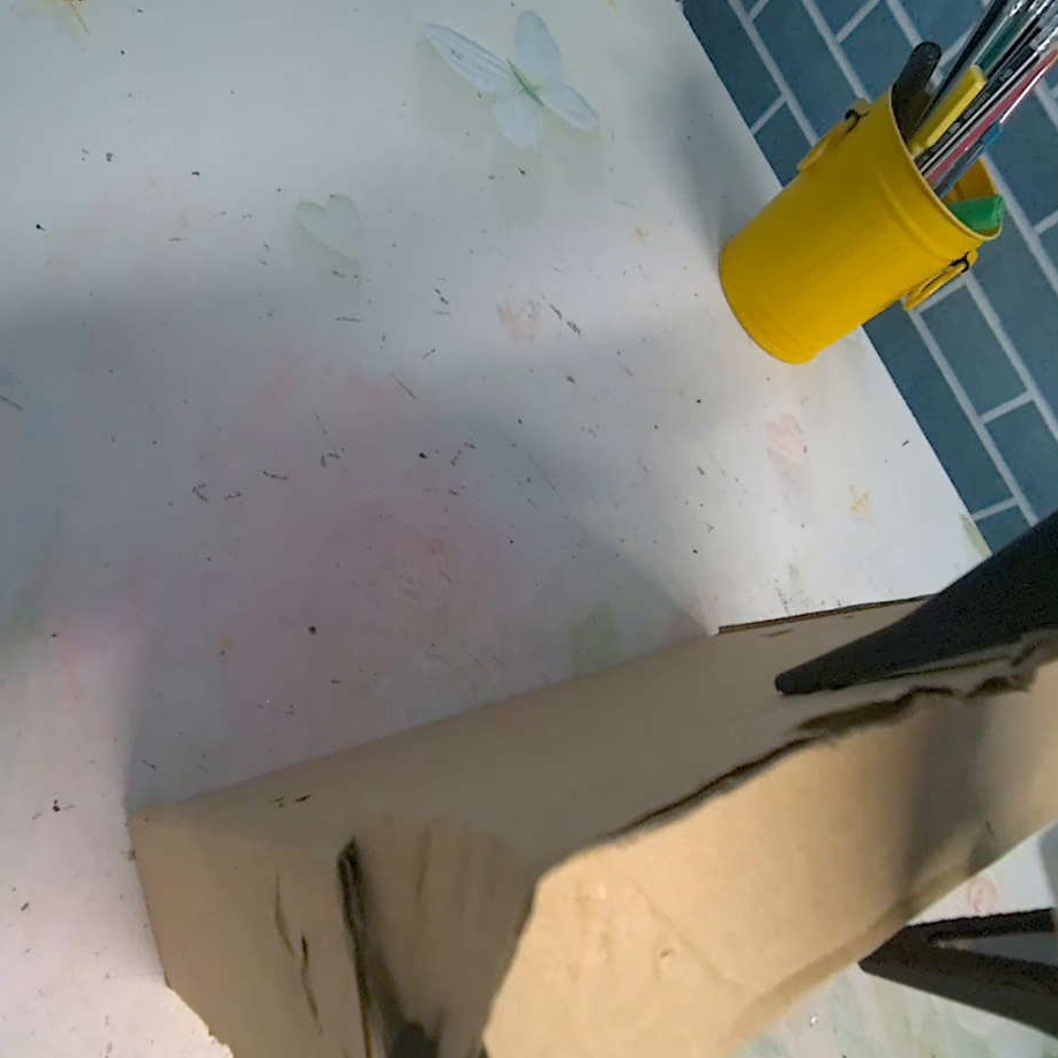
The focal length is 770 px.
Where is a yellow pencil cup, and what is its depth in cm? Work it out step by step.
Pixel: (855, 241)
Edges: (790, 183), (890, 304)
Size in the image = sqrt((890 - 790)**2 + (304 - 183)**2) = 157 px
True size ~ 8.8 cm
Depth = focal length * true size / size in the image = 770 * 8.8 / 157 = 43.2 cm
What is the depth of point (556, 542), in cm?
36.8
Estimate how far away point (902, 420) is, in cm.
56.2
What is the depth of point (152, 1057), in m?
0.233
